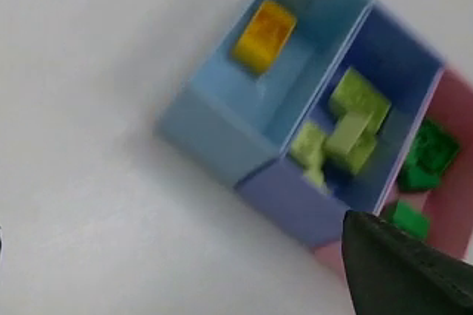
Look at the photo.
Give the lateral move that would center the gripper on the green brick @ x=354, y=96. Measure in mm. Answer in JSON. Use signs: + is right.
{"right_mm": 141}

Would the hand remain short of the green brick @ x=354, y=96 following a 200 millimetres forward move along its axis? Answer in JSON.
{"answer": true}

